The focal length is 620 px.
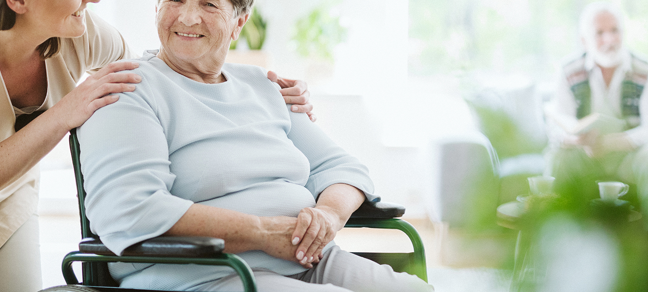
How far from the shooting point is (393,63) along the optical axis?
15.1 feet

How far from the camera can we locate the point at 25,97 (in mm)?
1509

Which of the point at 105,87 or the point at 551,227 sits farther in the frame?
the point at 105,87

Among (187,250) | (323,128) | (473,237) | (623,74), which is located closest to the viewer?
(473,237)

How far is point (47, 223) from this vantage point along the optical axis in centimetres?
432

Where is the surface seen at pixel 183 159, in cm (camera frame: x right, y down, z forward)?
(-31, 3, 137)

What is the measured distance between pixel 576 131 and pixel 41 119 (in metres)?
1.24

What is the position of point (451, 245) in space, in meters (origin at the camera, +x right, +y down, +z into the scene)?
(0.06, 0.05, 0.30)

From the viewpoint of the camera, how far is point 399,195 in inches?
175

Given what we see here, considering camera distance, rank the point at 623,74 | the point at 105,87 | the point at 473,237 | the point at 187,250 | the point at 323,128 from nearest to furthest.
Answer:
the point at 473,237 → the point at 623,74 → the point at 187,250 → the point at 105,87 → the point at 323,128

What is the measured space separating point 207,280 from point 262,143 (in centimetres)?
35

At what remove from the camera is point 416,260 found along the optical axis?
1.46m

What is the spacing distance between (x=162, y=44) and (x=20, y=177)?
44 cm

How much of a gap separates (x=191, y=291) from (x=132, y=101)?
41 cm

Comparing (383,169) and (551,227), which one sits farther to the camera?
(383,169)

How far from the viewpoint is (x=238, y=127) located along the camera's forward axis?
4.79 feet

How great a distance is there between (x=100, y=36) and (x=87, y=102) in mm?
400

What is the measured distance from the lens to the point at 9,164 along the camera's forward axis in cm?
130

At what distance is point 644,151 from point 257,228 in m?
1.06

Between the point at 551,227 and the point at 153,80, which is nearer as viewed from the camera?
the point at 551,227

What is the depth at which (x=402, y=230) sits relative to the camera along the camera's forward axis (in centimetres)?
142

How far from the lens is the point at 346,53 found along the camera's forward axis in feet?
14.7

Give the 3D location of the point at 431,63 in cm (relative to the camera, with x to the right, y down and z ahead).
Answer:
(85, -65, 481)
